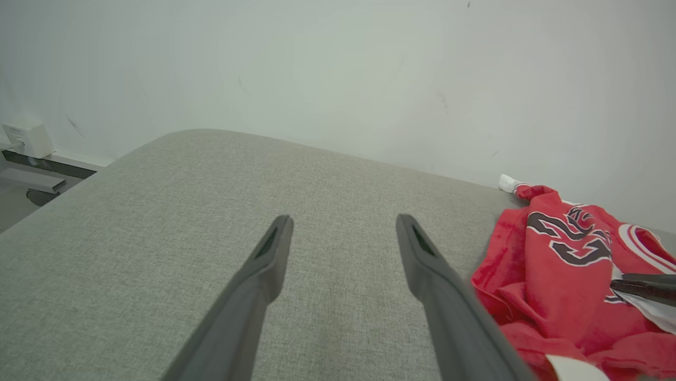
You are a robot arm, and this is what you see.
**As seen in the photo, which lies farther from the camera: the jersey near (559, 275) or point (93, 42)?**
point (93, 42)

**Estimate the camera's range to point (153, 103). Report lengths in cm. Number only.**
58.9

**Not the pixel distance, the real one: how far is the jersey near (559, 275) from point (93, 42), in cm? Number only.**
87.1

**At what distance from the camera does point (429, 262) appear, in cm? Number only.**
7.9

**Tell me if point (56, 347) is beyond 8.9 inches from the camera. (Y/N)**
N

